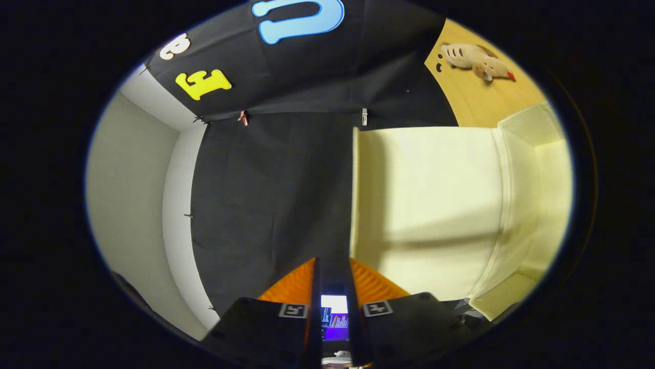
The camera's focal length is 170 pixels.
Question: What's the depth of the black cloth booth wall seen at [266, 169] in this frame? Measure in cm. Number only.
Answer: 90.0

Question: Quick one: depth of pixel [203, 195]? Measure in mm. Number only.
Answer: 965

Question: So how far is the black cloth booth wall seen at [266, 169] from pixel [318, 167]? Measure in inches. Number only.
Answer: 12.2

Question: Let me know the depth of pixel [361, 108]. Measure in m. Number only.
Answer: 0.797

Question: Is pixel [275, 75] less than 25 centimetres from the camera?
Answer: no

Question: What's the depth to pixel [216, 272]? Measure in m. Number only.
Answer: 0.842

